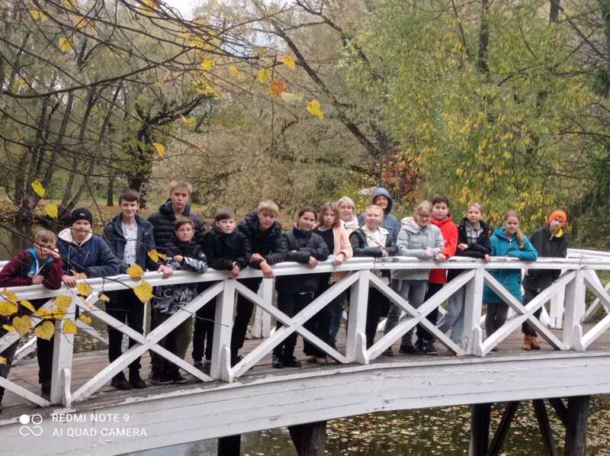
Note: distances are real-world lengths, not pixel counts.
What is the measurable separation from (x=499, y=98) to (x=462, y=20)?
258 cm

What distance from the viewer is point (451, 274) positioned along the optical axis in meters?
8.41

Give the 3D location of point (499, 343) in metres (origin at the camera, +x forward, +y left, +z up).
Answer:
(8.61, -1.94, -1.16)

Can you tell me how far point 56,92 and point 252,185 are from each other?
2138 cm

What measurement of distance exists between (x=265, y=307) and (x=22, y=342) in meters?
7.39

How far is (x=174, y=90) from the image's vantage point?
217 inches

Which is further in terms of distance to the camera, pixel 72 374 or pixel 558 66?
pixel 558 66

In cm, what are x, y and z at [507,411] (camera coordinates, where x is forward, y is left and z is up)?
(1048, -247, -224)

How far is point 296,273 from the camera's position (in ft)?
22.2

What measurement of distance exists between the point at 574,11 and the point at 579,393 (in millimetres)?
13200

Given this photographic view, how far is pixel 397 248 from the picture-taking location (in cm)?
768

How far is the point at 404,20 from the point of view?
62.0ft

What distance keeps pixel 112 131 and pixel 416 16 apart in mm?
14707

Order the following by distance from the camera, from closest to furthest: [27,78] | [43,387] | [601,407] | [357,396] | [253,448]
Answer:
[27,78] → [43,387] → [357,396] → [253,448] → [601,407]

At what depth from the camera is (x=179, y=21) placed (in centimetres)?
403

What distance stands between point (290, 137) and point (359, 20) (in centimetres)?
396

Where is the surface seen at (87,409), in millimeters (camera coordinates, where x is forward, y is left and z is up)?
(5699, 1443, -1200)

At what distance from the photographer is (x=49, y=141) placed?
14.0 feet

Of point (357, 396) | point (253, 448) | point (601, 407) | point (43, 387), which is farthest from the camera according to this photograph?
point (601, 407)

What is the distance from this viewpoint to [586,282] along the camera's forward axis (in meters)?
8.59

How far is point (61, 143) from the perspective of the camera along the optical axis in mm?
4230

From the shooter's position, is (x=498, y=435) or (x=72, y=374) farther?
(x=498, y=435)

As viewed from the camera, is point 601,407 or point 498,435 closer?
point 498,435
